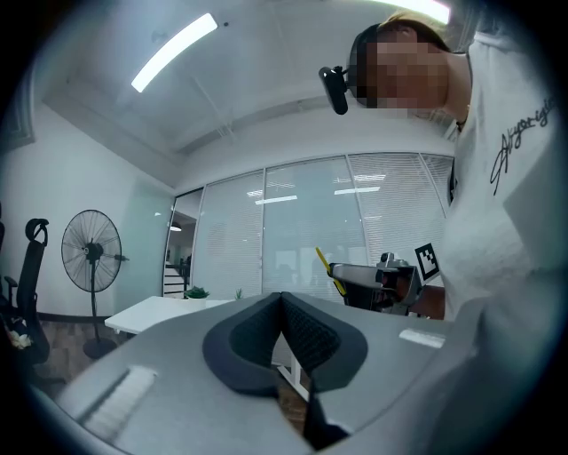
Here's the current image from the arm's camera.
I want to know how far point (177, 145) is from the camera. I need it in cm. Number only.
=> 212.8
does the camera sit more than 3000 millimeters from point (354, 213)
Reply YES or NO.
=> NO
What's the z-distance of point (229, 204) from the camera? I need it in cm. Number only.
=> 178.1
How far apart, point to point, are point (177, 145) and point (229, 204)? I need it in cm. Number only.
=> 210.4
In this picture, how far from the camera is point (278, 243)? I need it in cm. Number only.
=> 144.8
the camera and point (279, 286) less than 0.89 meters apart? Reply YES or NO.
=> NO
